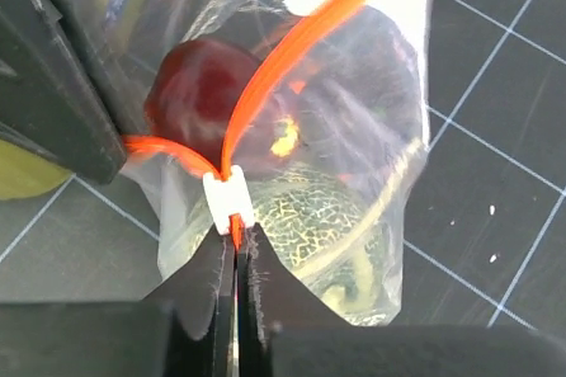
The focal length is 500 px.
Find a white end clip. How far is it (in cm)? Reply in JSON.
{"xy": [227, 197], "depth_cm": 12.5}
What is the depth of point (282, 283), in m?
0.099
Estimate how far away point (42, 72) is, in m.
0.103
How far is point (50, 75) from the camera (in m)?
0.105
